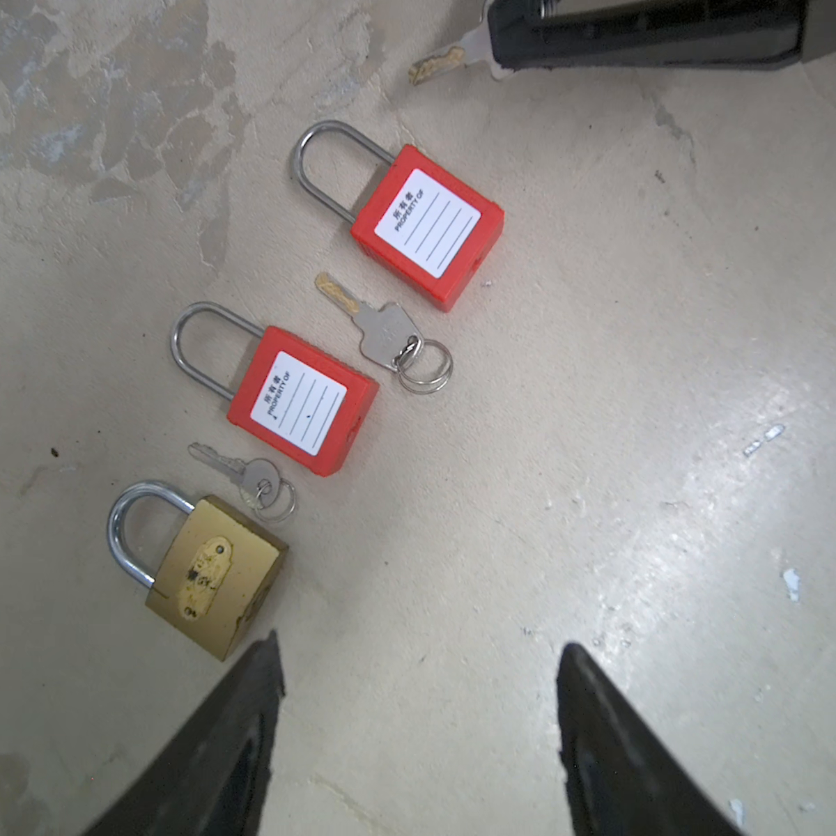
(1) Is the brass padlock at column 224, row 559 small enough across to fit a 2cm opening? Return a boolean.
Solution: false
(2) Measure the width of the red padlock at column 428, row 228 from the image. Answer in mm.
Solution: 39mm
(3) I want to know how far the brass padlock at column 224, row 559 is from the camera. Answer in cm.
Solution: About 18.2cm from the camera.
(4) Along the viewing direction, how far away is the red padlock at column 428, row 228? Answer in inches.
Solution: The camera is 6.8in from the red padlock at column 428, row 228.
